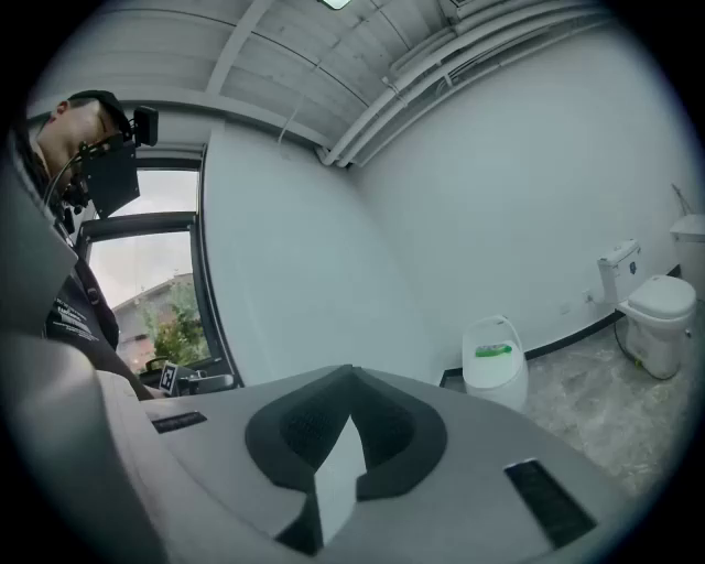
What distance separates the spot at pixel x=355, y=343 from the camera in mm? Just the number.

1086

Say which is nearer to the lens: the spot at pixel x=412, y=365 or the spot at pixel x=263, y=263.

spot at pixel x=263, y=263

is the spot at pixel x=350, y=273 closer than 3000 mm to the camera
Return a boolean.

true

Report the depth value at the spot at pixel x=300, y=181. Answer in mm. Just the number.

1539

Estimate how far from the lens the spot at pixel x=294, y=367 is. Answer in mm. Just the number.

735

So how far away from us is the spot at pixel x=215, y=313 in this picture in mm? Just the number.

585

